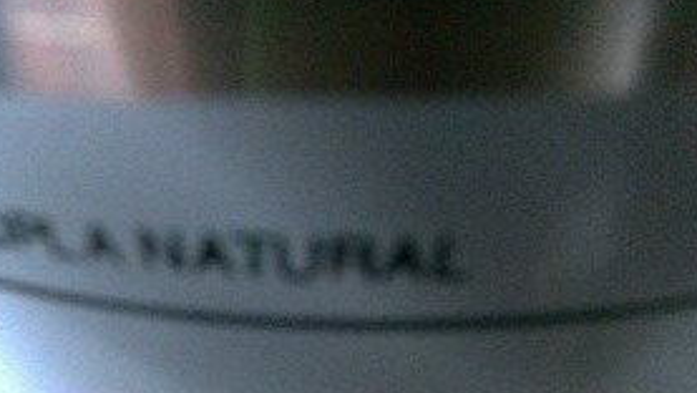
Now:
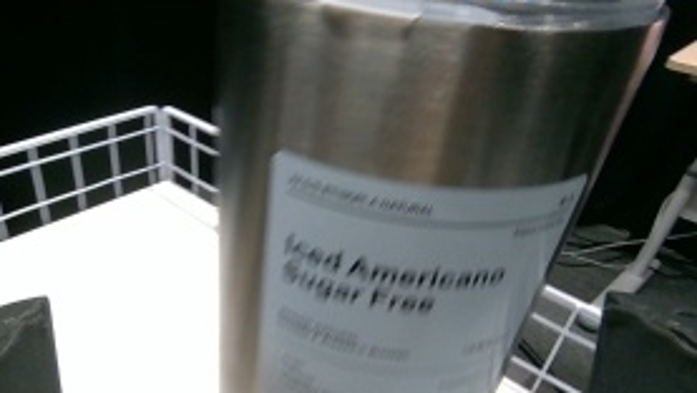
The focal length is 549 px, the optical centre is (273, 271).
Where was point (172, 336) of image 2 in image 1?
out of view
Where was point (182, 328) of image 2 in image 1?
out of view
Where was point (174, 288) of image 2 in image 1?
out of view
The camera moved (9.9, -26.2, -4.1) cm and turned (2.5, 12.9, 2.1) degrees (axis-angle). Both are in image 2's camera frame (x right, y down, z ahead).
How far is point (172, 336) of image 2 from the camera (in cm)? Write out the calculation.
In image 1: out of view, so can't triangulate
Depth ≈ 25.9 cm
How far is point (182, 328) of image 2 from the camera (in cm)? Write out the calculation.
In image 1: out of view, so can't triangulate
Depth ≈ 26.4 cm
